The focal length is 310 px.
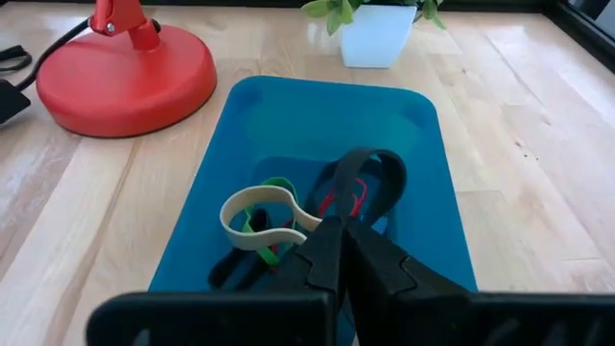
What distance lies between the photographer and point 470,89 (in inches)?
12.59

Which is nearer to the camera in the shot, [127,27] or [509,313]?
[509,313]

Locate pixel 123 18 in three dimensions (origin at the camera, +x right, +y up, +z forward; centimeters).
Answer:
(-15.3, 12.9, 25.3)

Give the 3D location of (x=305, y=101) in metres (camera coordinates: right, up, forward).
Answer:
(-0.003, 0.051, 0.213)

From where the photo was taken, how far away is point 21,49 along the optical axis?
1.026ft

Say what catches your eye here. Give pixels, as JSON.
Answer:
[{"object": "black rubber band", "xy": [365, 156]}, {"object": "green band", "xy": [272, 182]}, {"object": "tan band", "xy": [252, 216]}]

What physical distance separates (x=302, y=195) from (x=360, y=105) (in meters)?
0.076

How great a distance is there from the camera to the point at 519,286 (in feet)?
0.626

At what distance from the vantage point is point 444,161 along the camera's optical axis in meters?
0.163

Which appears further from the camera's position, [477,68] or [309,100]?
[477,68]

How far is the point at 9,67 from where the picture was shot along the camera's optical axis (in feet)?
0.988

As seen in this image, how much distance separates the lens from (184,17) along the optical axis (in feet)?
1.277

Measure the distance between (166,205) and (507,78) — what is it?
361 mm

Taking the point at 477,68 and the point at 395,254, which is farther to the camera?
the point at 477,68

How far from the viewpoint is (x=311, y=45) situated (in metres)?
0.360

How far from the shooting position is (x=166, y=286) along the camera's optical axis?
0.425ft

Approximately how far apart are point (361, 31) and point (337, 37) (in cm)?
9.2

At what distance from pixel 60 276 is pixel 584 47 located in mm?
576
